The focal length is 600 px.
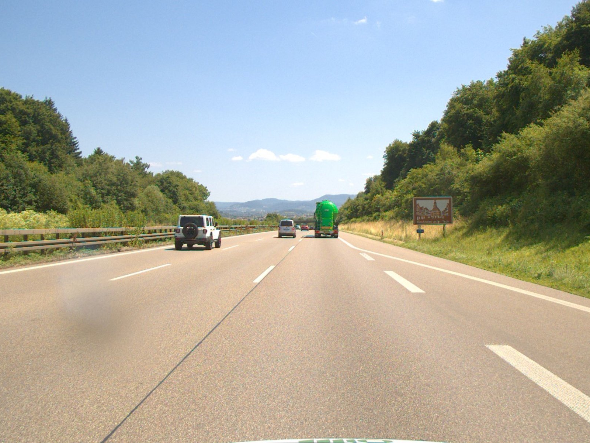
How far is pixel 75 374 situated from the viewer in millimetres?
6056

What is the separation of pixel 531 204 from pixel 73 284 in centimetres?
2718

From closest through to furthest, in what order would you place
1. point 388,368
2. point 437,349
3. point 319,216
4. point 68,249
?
point 388,368 → point 437,349 → point 68,249 → point 319,216

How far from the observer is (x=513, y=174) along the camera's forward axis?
44065 millimetres

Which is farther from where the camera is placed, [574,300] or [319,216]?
[319,216]

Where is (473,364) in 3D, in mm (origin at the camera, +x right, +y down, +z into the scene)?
(1966, 1503, 6520)

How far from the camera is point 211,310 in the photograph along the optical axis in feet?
34.7

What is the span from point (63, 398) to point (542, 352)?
5.35m

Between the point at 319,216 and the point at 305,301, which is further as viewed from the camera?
the point at 319,216

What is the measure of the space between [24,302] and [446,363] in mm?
8298

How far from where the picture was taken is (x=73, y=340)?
7.74 m

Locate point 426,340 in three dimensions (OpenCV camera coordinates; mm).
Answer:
(1756, 1502, 7875)

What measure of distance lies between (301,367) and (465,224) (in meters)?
41.0

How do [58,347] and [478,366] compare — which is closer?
[478,366]

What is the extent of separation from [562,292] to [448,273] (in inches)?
202

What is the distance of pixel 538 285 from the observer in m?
14.9

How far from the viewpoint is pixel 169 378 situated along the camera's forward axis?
5.94 m

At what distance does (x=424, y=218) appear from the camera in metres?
45.0

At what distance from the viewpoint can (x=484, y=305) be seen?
11256 mm

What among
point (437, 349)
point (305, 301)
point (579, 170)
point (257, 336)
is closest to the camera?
point (437, 349)

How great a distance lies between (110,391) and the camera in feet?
18.2

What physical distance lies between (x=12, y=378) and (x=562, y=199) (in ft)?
92.4

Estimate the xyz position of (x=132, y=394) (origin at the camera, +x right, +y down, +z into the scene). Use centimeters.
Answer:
(-146, 148, 541)
